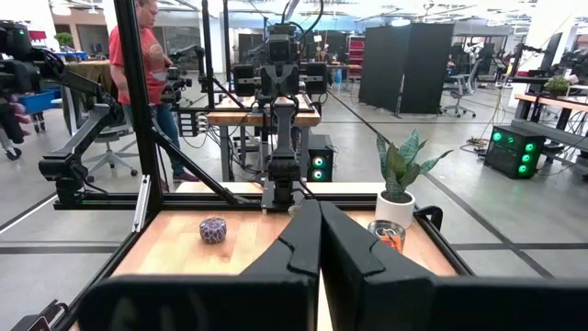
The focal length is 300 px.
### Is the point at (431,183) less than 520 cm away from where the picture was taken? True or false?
True.

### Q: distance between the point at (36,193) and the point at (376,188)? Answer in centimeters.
Around 309.6 cm.

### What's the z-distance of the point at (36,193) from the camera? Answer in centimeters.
Around 266.6 cm.

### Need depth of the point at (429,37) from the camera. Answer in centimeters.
Around 492.3 cm.

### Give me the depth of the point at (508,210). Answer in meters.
Around 2.572 m.

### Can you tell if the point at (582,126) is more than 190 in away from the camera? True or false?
False.

